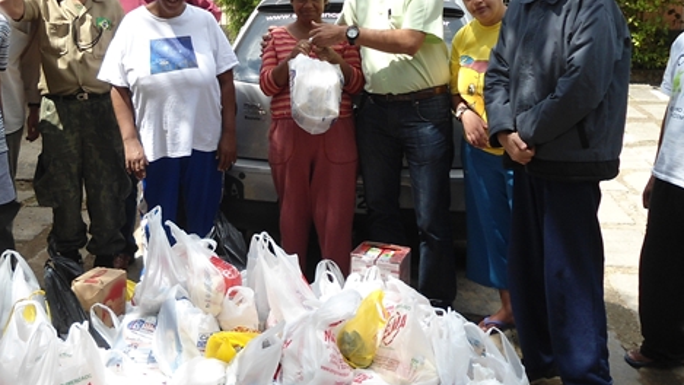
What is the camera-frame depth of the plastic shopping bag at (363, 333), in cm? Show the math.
Edges: (378, 289), (353, 367)
Actual size across the line of sight: about 27.7 cm
Size in pixels = sqrt((378 - 353)^2 + (367 - 289)^2) = 82 px
Focal length: about 880 px
Depth = focal length * actual size / size in pixels = 880 * 27.7 / 82 = 297.3 cm
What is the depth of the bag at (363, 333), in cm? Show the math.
Edges: (378, 289), (353, 367)
Actual size across the line of sight: about 27.7 cm
Size in pixels = sqrt((378 - 353)^2 + (367 - 289)^2) = 82 px
Depth = focal length * actual size / size in pixels = 880 * 27.7 / 82 = 297.3 cm
